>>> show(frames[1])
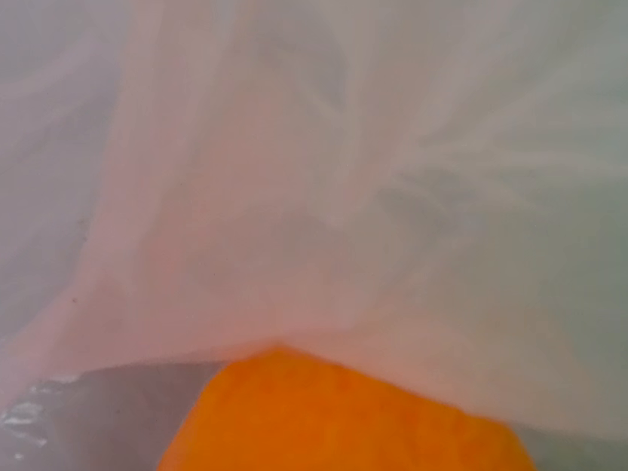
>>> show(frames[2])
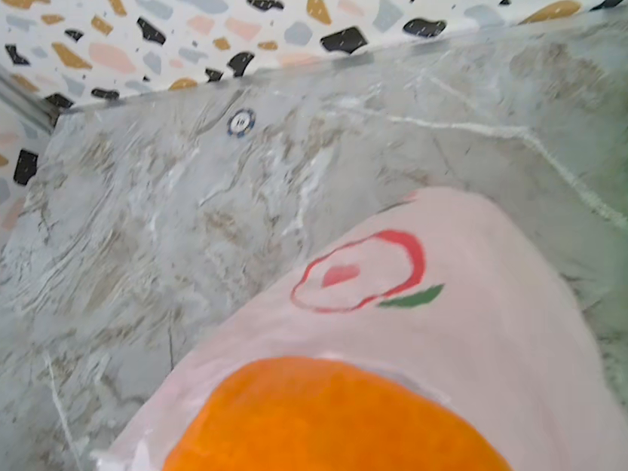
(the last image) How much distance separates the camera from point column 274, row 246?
53.9cm

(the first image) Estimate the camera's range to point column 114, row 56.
13.4cm

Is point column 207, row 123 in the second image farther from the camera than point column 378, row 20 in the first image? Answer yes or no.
yes

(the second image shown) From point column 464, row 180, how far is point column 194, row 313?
30.5cm

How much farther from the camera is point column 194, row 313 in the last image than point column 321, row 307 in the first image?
43.1cm

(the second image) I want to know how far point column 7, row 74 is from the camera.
79.1cm

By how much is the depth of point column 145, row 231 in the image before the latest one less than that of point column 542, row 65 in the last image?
36.3cm

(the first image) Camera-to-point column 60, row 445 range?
11.8cm

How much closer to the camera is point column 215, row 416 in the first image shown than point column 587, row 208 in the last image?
32.5cm

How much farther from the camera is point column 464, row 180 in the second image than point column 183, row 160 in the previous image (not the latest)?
34.8cm

